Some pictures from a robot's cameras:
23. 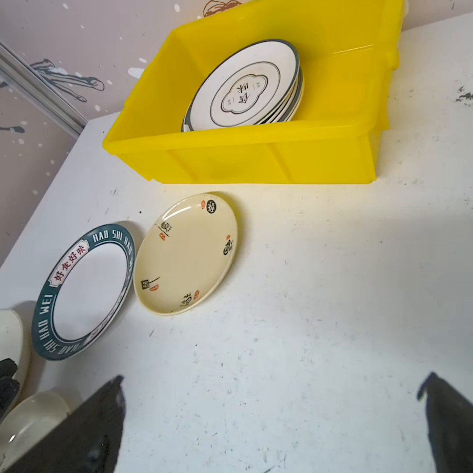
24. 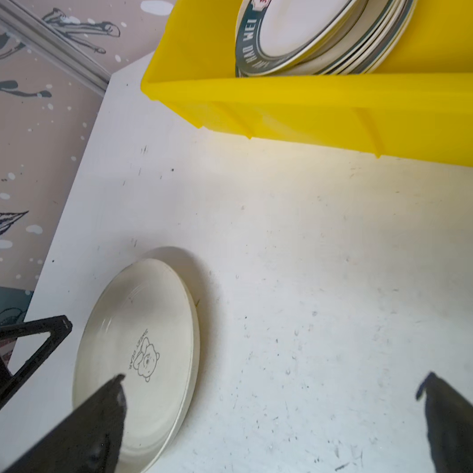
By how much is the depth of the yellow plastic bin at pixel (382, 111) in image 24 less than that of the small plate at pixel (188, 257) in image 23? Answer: 20.1 cm
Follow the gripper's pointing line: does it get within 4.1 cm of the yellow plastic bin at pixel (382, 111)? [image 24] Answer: no
